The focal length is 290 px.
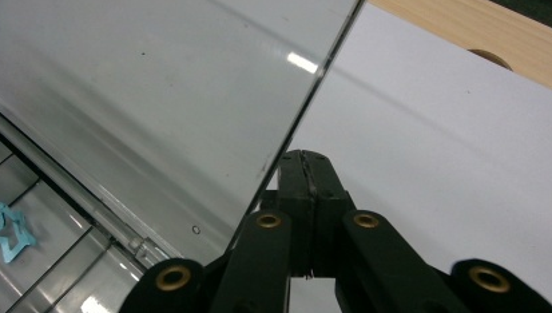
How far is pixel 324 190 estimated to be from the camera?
8.2 cm

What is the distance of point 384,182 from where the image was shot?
169mm

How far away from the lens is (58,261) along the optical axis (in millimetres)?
144

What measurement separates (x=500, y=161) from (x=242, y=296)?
0.633 ft

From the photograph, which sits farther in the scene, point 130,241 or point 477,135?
point 477,135

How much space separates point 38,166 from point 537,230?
25.1 cm

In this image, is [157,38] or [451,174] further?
[157,38]

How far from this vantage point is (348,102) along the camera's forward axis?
0.630 ft

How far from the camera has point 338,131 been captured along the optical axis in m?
0.183

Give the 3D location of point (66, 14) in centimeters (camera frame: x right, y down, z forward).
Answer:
(-16.3, -11.0, 22.3)

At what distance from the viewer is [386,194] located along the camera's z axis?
166 mm

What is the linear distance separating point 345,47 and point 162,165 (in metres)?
0.151

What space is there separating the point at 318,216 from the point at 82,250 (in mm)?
134

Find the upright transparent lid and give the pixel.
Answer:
(159, 98)

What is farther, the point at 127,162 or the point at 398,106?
the point at 398,106

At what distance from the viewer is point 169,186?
6.47 inches

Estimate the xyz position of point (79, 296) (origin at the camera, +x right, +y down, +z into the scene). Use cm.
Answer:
(-9.5, 6.7, 13.8)

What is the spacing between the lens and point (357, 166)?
0.568 ft
